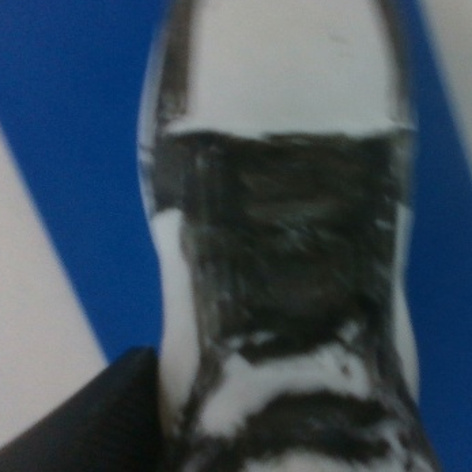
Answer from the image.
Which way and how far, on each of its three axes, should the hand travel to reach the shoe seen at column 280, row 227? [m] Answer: 0.011m to the left, then 0.038m up, then 0.013m back
